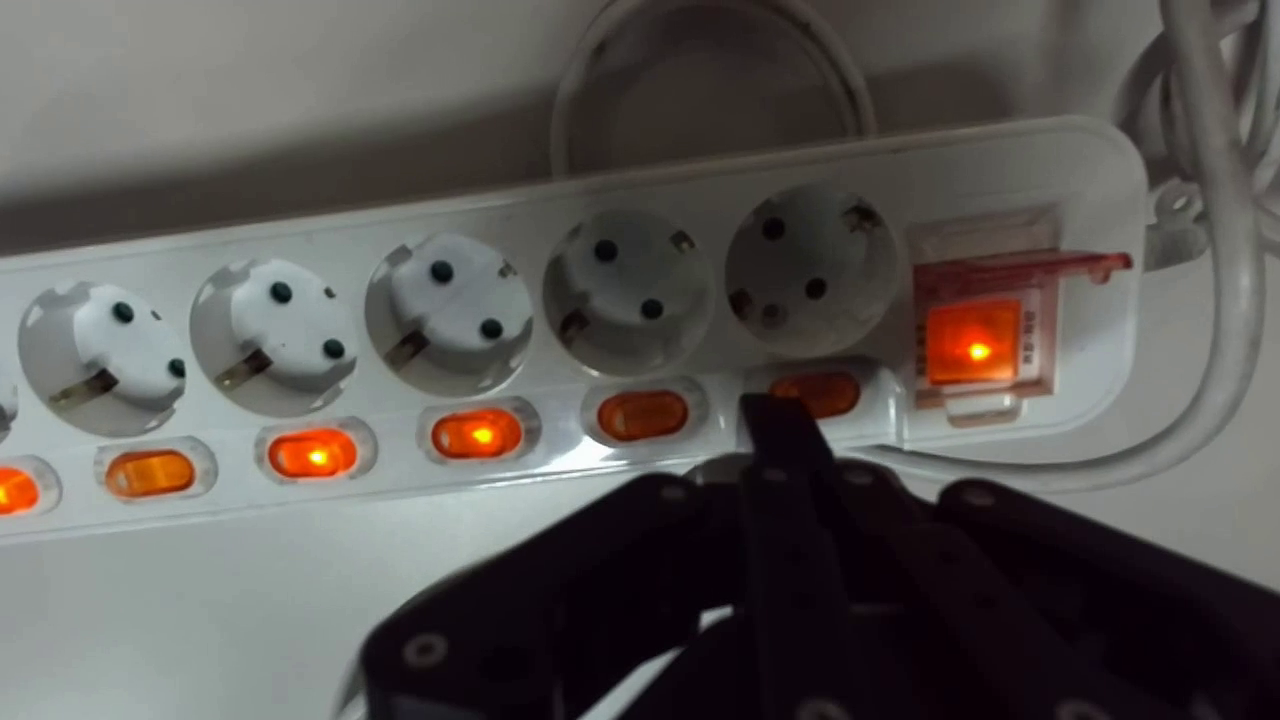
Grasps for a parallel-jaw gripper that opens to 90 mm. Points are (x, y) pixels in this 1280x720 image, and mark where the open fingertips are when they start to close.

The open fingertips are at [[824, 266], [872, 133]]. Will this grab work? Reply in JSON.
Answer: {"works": false, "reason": "misses"}

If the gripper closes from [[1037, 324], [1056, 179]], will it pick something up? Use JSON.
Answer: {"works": true}

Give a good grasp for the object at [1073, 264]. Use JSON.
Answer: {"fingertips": [[1017, 309], [1076, 181]]}

